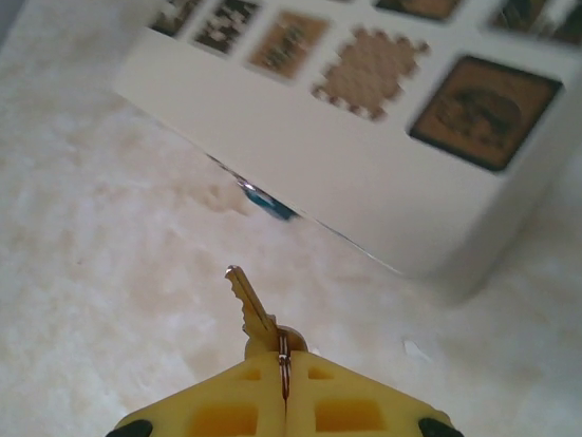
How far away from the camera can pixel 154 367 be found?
27.9cm

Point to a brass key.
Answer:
(249,304)

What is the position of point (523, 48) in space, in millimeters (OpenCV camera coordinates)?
(84, -62, 151)

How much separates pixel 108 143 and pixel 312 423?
0.39 meters

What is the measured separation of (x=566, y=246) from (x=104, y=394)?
30.1 cm

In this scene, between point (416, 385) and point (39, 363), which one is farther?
point (39, 363)

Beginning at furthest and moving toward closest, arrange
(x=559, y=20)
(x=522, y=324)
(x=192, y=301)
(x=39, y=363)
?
(x=39, y=363), (x=192, y=301), (x=522, y=324), (x=559, y=20)

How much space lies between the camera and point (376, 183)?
15.9cm

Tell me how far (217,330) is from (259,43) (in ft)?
0.57

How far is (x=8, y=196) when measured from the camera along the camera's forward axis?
44.2cm

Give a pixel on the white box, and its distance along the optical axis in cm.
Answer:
(363, 172), 16.3 cm

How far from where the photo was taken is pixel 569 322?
0.616ft

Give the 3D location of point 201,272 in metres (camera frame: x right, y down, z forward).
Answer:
(-0.063, 0.038, 0.289)

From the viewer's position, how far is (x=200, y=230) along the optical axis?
0.30 m

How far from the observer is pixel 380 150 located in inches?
6.41

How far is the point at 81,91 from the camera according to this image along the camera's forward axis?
44.8 cm

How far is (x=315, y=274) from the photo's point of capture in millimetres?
251

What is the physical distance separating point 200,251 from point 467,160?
0.20 m

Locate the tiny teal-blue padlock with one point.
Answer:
(269, 206)

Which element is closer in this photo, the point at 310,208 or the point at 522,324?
the point at 310,208
